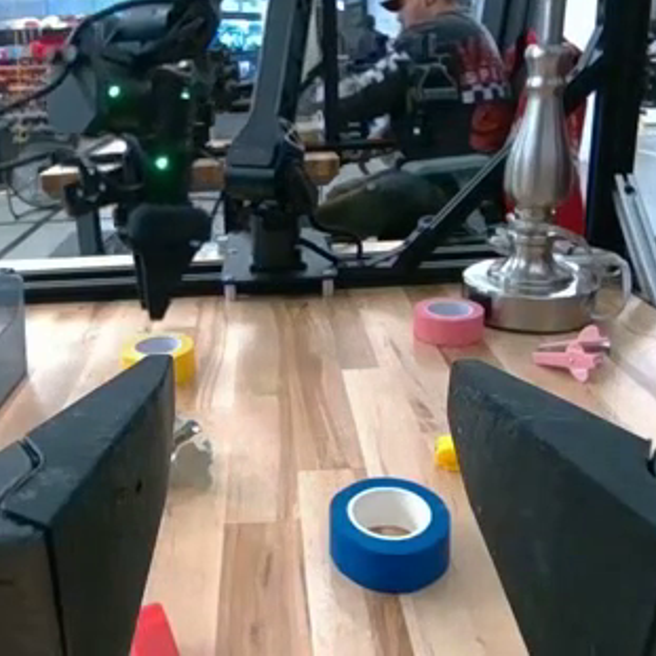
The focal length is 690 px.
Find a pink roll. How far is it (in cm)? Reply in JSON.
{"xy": [448, 317], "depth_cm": 65.0}
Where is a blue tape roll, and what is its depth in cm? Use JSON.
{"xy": [391, 560], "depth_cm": 35.4}
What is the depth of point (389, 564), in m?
0.36
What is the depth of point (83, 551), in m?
0.07
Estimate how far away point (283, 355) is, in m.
0.65
